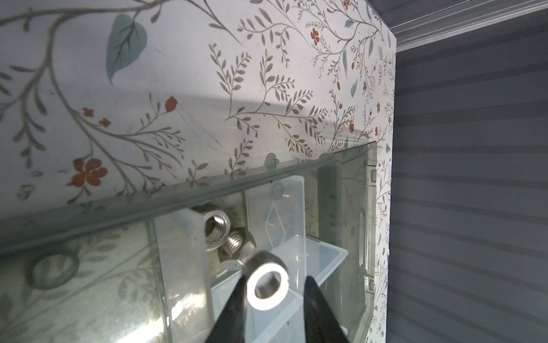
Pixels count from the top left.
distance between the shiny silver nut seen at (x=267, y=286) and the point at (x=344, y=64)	27cm.
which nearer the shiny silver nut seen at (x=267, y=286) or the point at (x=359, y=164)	The shiny silver nut seen at (x=267, y=286).
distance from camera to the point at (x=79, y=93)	9cm.
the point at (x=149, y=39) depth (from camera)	11cm.
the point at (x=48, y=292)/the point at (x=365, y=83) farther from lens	The point at (x=365, y=83).
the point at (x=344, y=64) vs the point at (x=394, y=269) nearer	The point at (x=344, y=64).
